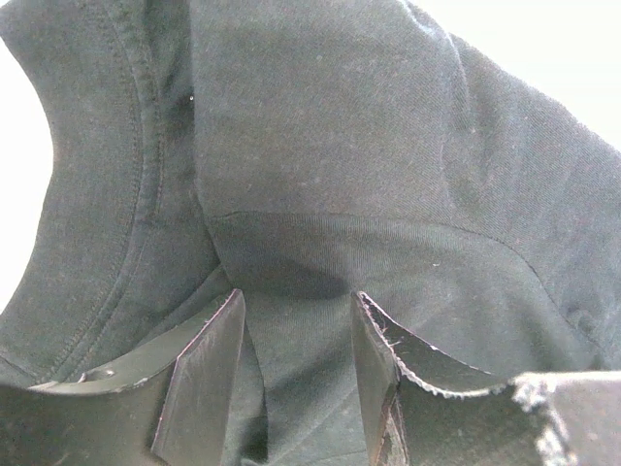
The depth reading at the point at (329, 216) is 13.2 cm.
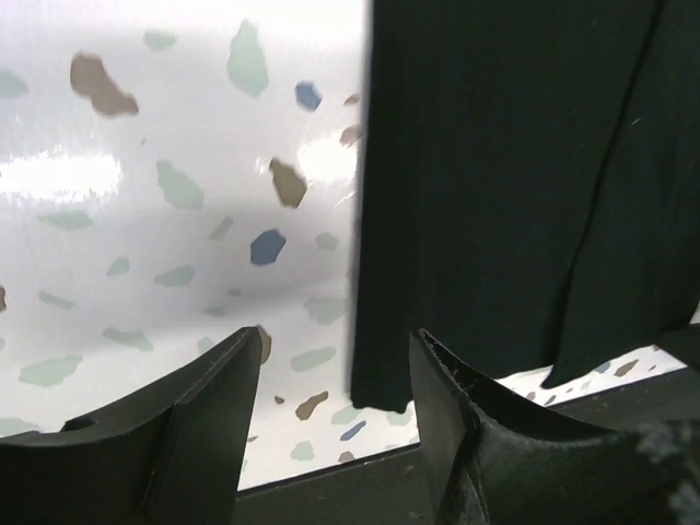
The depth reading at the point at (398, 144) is 15.8 cm.
